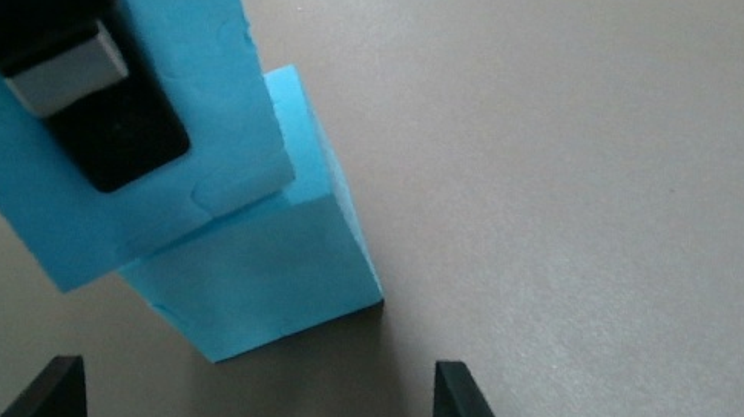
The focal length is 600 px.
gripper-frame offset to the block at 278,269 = right: 0 inches; up: 1 inch; forward: 0 inches
